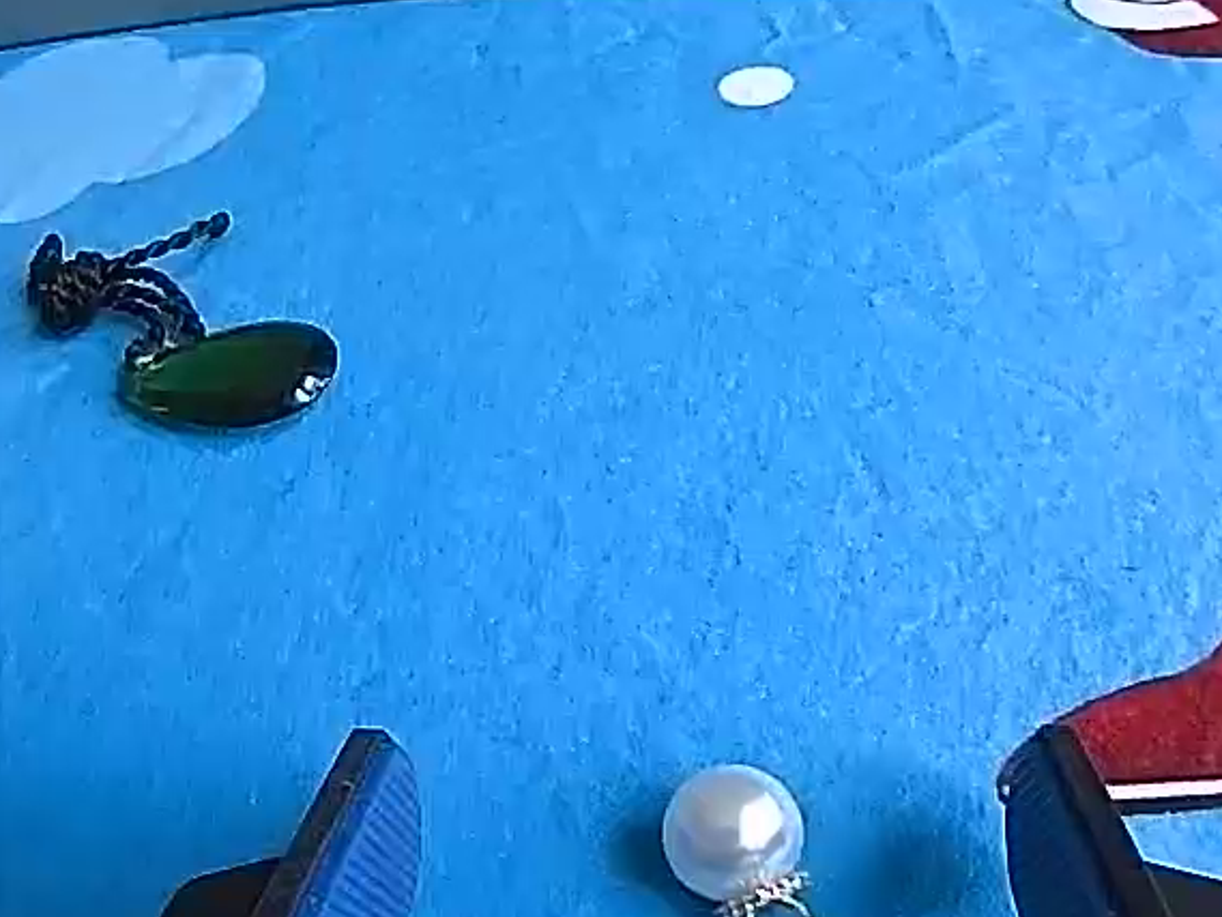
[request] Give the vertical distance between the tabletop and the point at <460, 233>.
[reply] around 0 millimeters
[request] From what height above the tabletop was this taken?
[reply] around 127 millimeters
